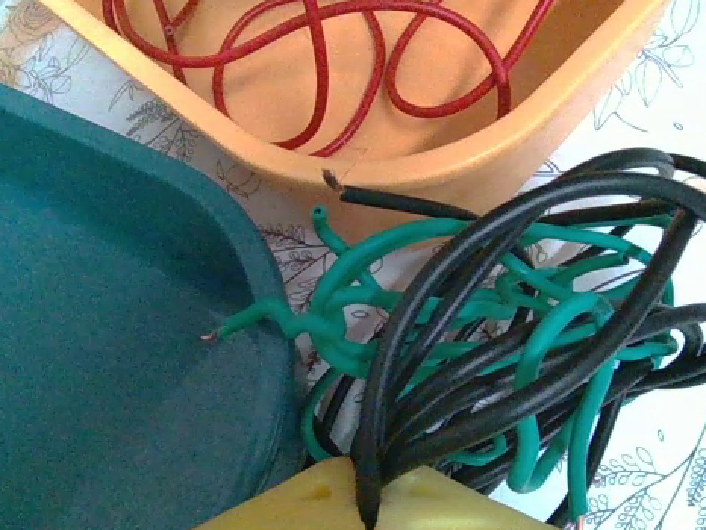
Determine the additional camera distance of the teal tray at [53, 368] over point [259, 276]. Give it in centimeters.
7.0 centimetres
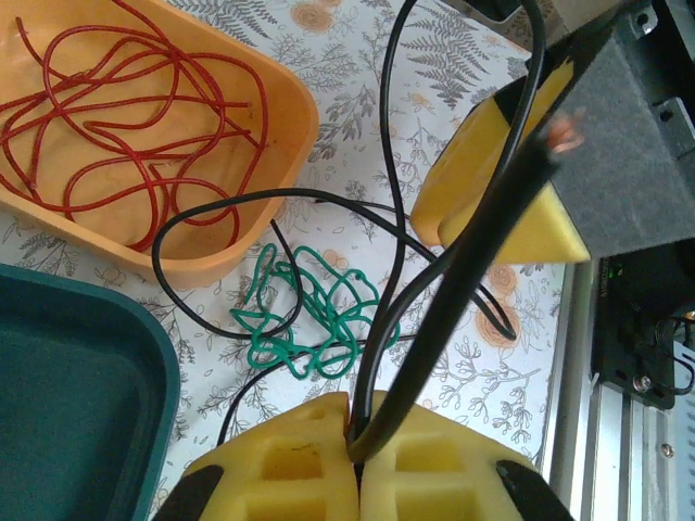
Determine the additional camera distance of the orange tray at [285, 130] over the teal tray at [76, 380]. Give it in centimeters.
7.5 centimetres
